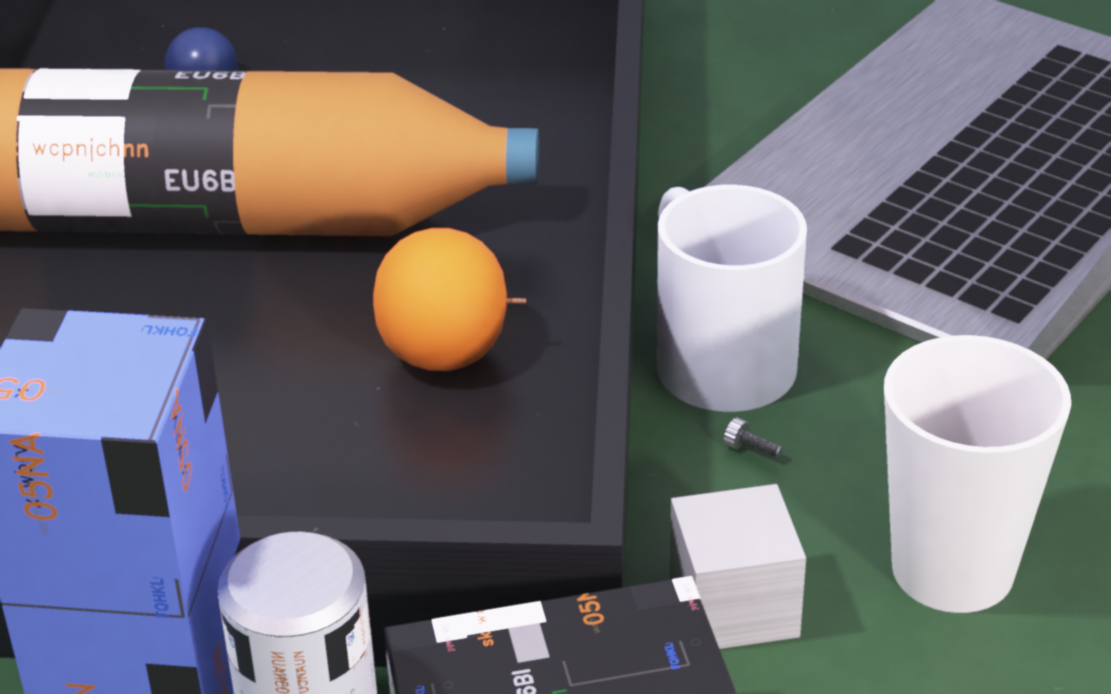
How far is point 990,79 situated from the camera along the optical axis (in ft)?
4.124

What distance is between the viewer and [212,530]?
2.626 ft

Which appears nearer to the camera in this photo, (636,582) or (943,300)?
(636,582)

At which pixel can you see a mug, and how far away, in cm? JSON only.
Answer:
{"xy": [728, 309], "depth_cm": 99.9}

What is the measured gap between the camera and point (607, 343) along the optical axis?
0.961 metres

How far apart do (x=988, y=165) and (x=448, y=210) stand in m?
0.303

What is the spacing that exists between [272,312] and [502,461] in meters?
0.172

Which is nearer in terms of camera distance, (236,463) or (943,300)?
(236,463)

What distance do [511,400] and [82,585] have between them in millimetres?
319

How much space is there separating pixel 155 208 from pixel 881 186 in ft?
1.299

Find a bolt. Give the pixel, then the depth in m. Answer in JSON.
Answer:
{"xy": [742, 436], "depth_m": 1.010}

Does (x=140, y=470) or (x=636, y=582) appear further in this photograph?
(x=636, y=582)

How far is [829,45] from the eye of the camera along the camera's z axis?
4.315 feet

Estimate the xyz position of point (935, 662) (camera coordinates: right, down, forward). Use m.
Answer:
(0.163, 0.135, 0.904)

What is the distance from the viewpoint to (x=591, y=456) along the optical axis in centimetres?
100.9

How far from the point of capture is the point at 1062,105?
48.45 inches

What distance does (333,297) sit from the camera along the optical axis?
3.652ft

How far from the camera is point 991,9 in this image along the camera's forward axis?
4.339 feet

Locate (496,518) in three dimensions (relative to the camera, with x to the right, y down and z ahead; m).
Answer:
(-0.027, 0.079, 0.976)
